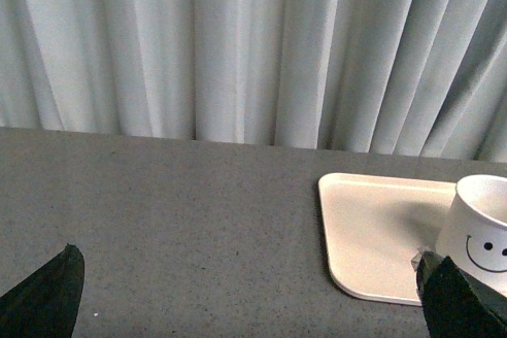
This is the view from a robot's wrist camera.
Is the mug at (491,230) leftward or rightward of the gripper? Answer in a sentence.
Relative to the end effector, the mug at (491,230) falls on the right.
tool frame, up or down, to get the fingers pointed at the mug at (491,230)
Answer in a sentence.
To aim directly at the mug at (491,230), the end effector must shift, in its own frame, down.
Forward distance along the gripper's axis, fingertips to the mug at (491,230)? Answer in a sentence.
Along the gripper's pointing direction, the mug at (491,230) lies ahead of the fingertips by 20.6 cm.
